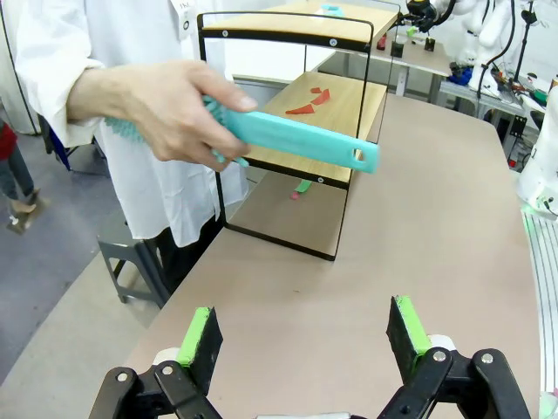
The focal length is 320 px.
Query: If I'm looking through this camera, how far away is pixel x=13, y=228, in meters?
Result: About 1.650 m from the camera.
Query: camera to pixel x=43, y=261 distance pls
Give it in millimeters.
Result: It's 1470 mm away.
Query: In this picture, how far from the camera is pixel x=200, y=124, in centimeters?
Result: Maybe 25.4 cm.
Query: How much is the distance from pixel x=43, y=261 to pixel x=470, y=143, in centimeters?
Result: It's about 212.7 cm.
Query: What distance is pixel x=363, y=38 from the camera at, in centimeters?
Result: Pixel x=363, y=38 sits about 27.5 cm away.
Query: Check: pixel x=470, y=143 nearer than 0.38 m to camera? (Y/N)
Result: N
